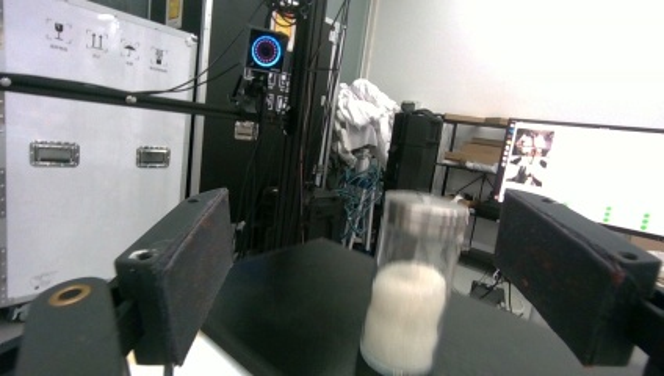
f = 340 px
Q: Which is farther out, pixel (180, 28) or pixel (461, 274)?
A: Pixel (461, 274)
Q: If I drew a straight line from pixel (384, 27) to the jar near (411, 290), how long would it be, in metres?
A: Around 3.72 m
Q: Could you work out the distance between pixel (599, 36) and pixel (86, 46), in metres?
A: Around 3.08 m
